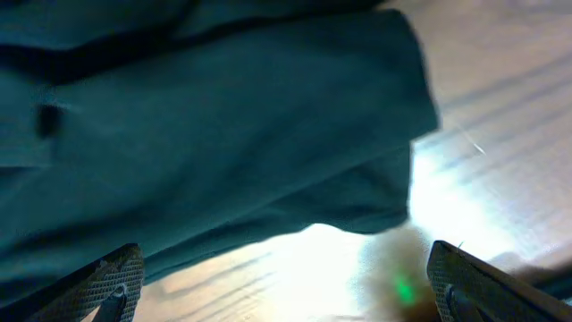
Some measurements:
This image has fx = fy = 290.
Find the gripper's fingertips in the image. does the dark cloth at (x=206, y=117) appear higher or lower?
Higher.
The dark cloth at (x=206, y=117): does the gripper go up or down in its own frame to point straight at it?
Up.
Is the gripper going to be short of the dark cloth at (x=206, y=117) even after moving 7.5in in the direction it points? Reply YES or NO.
NO.
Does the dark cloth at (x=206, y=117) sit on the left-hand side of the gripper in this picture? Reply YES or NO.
YES.
